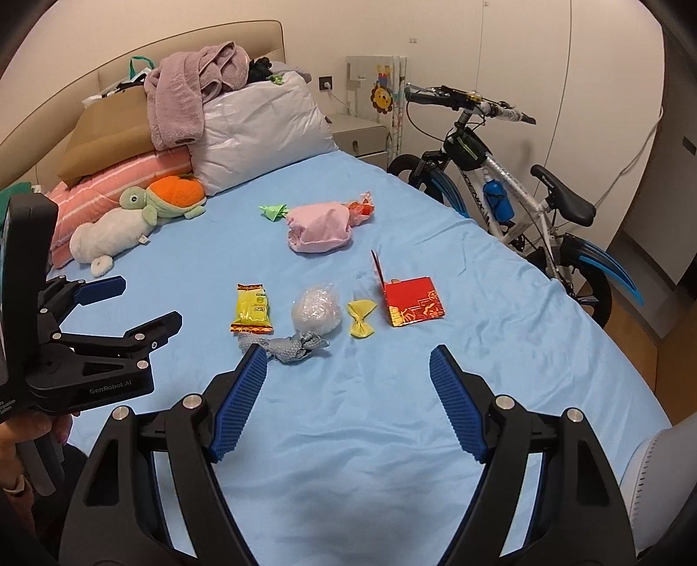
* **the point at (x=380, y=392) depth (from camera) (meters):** 0.33
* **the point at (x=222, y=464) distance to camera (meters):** 0.24
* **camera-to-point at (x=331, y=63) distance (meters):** 1.20
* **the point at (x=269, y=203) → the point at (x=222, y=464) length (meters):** 0.59
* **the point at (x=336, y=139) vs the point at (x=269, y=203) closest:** point at (x=269, y=203)
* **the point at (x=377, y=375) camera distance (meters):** 0.34
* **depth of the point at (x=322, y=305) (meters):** 0.36
